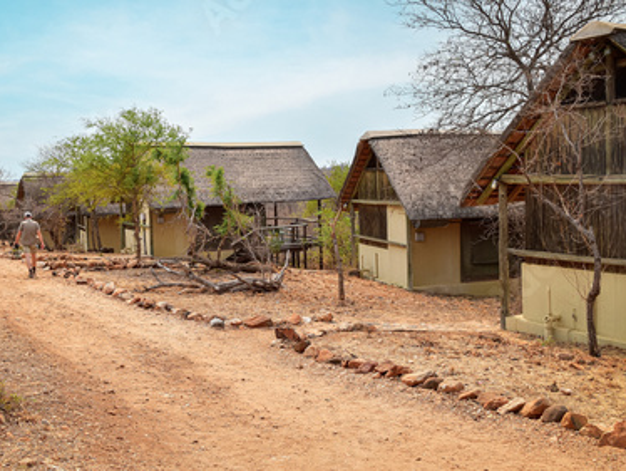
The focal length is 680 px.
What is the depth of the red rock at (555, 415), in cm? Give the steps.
Endpoints: (540, 419), (567, 409)
Actual size ≈ 26.3 cm
Apparent size = √((567 − 540)² + (419 − 409)²) = 29 px
Distance from the camera = focal length × actual size / apparent size = 680 × 26.3 / 29 = 616.7 cm
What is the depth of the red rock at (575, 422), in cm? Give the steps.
Endpoints: (561, 418), (587, 424)
Actual size ≈ 23.0 cm
Apparent size = √((587 − 561)² + (424 − 418)²) = 27 px
Distance from the camera = focal length × actual size / apparent size = 680 × 23.0 / 27 = 579.3 cm
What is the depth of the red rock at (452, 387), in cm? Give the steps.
Endpoints: (437, 386), (464, 387)
Actual size ≈ 27.6 cm
Apparent size = √((464 − 437)² + (387 − 386)²) = 27 px
Distance from the camera = focal length × actual size / apparent size = 680 × 27.6 / 27 = 695.1 cm
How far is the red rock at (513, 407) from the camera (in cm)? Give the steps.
Endpoints: (499, 414), (523, 398)
Actual size ≈ 26.7 cm
Apparent size = √((523 − 499)² + (414 − 398)²) = 29 px
Distance from the camera = focal length × actual size / apparent size = 680 × 26.7 / 29 = 626.1 cm
